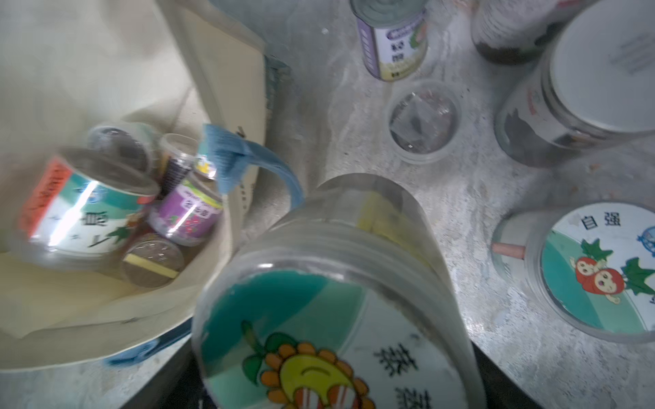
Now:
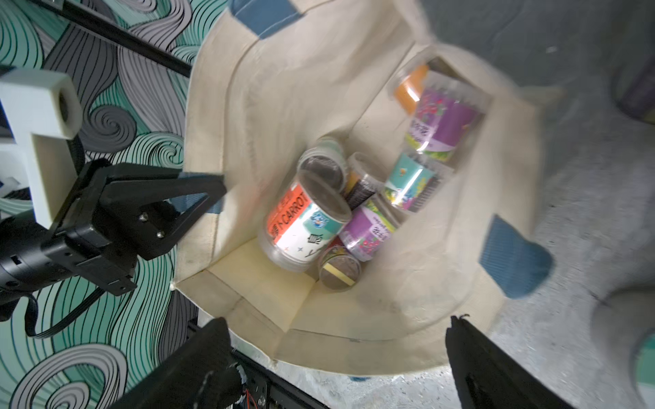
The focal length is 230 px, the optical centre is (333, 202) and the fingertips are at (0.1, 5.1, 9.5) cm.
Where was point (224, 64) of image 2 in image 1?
out of view
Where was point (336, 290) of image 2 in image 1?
[153, 287]
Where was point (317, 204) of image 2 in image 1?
[84, 173]
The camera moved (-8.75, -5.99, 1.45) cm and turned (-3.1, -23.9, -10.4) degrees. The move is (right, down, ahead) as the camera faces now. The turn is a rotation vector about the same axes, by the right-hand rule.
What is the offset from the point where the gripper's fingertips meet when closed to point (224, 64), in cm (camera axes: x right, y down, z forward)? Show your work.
Match in image 1: out of view, so can't triangulate
Depth by eye ≈ 18.3 cm
Right of the camera ≈ -8.7 cm
Down from the camera ≈ -10.2 cm
Offset = (right, down, depth) − fingertips = (-8.7, -10.2, 18.3) − (0.1, 5.1, 9.5) = (-8.8, -15.3, 8.8) cm
Would closing now pinch that exact spot? no
